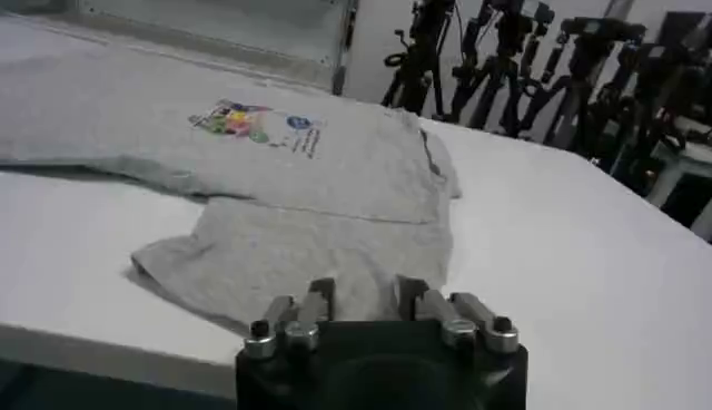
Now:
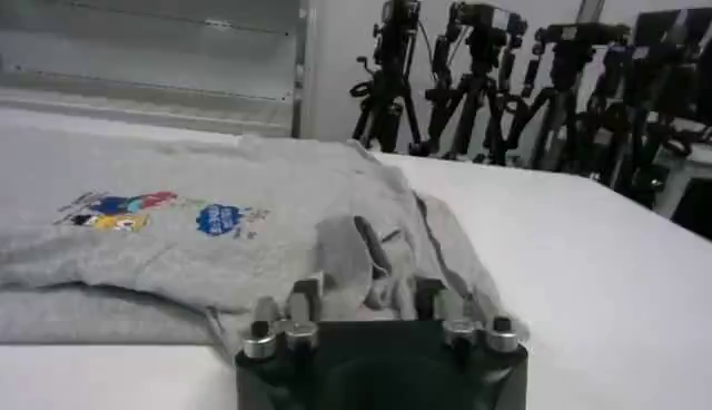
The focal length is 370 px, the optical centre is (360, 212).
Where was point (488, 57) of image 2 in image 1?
[515, 42]
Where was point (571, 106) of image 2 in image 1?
[585, 96]
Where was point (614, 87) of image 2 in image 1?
[624, 82]
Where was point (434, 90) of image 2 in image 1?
[460, 68]
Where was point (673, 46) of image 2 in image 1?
[686, 49]
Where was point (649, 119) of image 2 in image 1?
[656, 115]
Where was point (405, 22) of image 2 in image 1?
[443, 3]
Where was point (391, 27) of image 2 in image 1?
[428, 5]
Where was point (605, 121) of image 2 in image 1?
[614, 114]
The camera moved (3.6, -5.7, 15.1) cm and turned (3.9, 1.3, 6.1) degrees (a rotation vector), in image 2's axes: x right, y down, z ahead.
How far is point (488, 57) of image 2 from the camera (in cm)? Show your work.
In image 1: (515, 42)
Lens distortion: small
With the camera's turn undone = (515, 42) rotated by (-3.9, -1.3, -6.1) degrees = (484, 59)
Parallax in x = 484 - 488 = -4 px, too small to triangulate
Depth by eye ≈ 104.1 cm
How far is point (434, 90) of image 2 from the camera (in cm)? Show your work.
In image 1: (460, 68)
Lens distortion: small
With the camera's turn undone = (460, 68) rotated by (-3.9, -1.3, -6.1) degrees = (435, 88)
Parallax in y = 88 - 90 = -2 px, too small to triangulate
Depth by eye ≈ 105.9 cm
